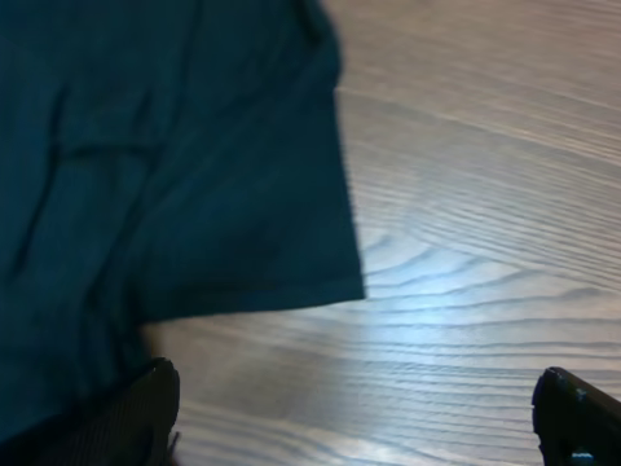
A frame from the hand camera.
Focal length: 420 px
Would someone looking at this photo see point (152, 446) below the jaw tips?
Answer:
Yes
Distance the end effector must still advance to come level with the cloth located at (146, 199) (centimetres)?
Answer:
About 15.5 cm
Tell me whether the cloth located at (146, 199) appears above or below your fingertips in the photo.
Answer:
Above
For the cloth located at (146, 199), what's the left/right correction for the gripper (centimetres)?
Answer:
Left: 12.3 cm
